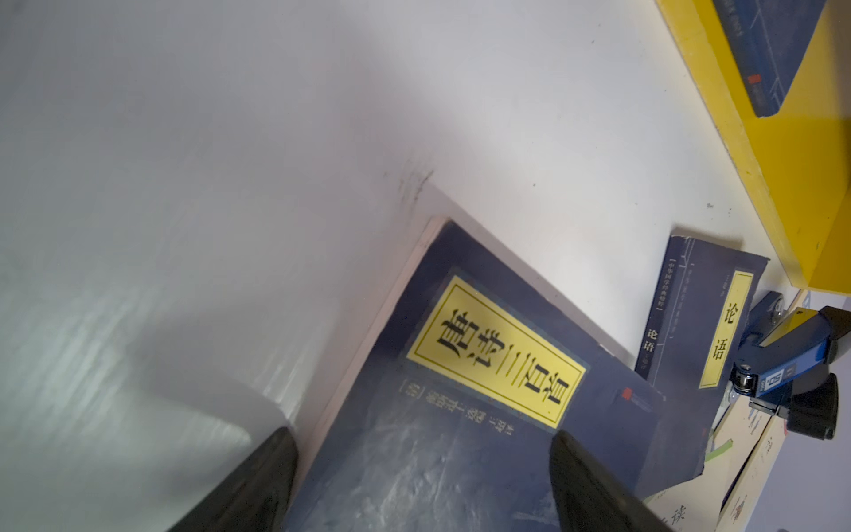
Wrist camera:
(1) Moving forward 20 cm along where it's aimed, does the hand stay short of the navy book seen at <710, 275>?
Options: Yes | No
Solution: No
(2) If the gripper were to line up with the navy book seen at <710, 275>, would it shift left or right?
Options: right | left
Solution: right
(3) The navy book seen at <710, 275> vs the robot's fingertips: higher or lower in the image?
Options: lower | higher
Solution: higher
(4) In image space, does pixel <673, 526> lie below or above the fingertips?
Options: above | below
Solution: below
